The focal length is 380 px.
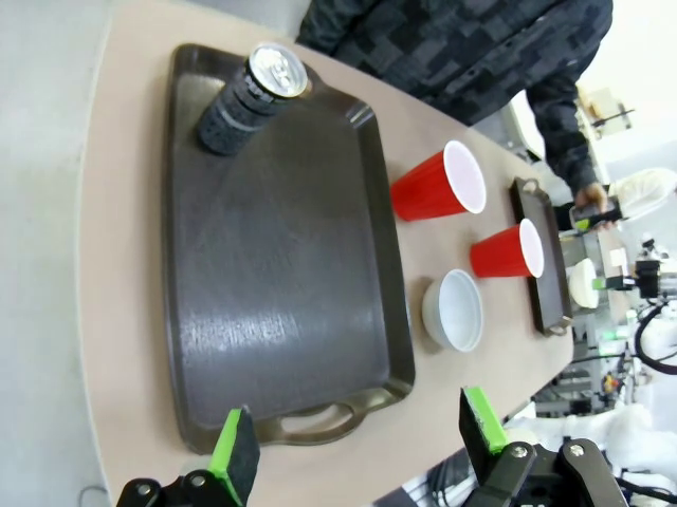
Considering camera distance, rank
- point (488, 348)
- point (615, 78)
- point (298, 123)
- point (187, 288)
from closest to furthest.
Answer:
point (187, 288)
point (298, 123)
point (488, 348)
point (615, 78)

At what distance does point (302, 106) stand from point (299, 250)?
18.8 cm

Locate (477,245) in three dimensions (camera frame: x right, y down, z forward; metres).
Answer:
(0.243, -0.027, 0.601)

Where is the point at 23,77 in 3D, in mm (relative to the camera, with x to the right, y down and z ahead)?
(-888, -535, 760)

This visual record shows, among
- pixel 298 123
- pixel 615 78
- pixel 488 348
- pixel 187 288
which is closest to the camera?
pixel 187 288

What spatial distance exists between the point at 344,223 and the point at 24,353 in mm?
830

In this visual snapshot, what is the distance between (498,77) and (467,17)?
148mm

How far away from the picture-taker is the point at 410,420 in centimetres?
46.2

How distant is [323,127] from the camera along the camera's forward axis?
1.534 feet

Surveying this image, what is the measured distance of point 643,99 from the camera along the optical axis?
2921mm

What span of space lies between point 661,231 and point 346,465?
340.7 cm

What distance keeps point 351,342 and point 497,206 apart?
0.492 metres

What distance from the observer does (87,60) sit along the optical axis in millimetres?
907

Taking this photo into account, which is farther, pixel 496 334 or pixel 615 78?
pixel 615 78

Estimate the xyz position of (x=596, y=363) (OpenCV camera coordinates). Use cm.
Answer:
(184.7, 71.0, 215.3)

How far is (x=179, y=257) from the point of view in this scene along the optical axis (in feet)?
1.051

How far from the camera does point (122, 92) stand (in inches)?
11.85

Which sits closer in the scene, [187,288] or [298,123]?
[187,288]

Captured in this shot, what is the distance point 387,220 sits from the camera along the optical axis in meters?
0.469

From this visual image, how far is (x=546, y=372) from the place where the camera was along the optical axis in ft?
2.549

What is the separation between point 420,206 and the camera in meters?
0.487

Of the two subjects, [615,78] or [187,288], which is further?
[615,78]

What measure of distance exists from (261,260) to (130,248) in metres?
0.130
